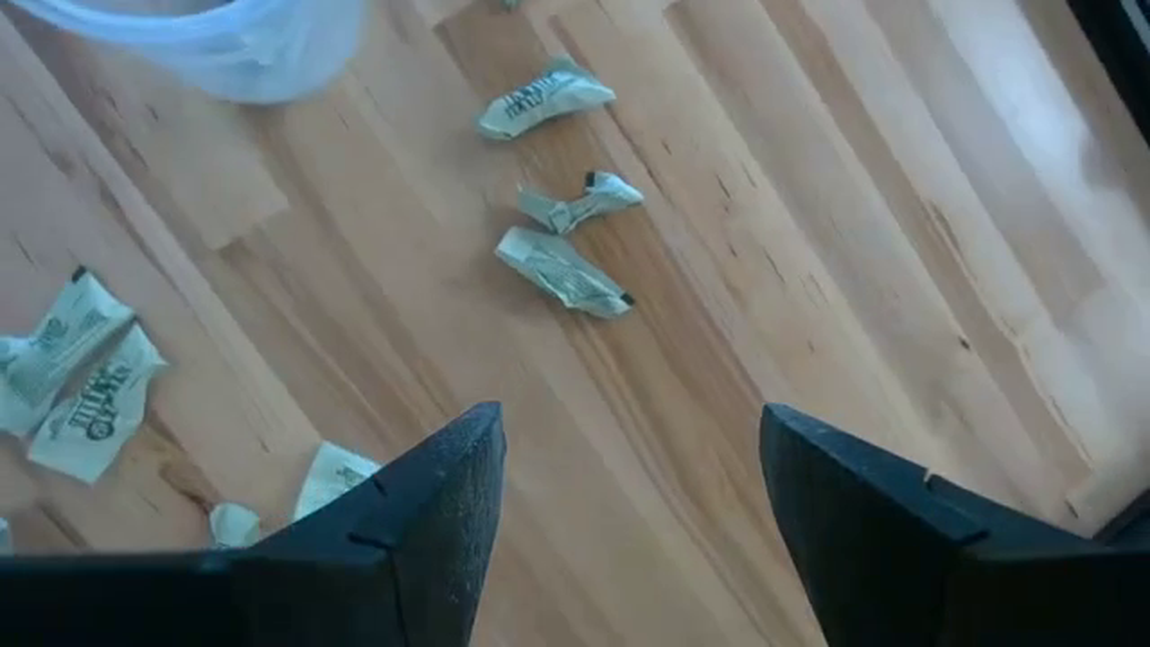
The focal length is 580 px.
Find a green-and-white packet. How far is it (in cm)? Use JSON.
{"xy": [85, 317], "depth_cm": 21.8}
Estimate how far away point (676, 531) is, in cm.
25.9
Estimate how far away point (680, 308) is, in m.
0.260
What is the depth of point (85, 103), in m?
0.223
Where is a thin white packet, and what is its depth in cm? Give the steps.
Pixel: (94, 421)
Opposite edges: (55, 470), (152, 345)
Size in the image = √((152 - 55)² + (470 - 345)²) = 158 px
Actual size ≈ 5.8 cm
Distance = focal length × actual size / size in the image = 580 × 5.8 / 158 = 21.3 cm
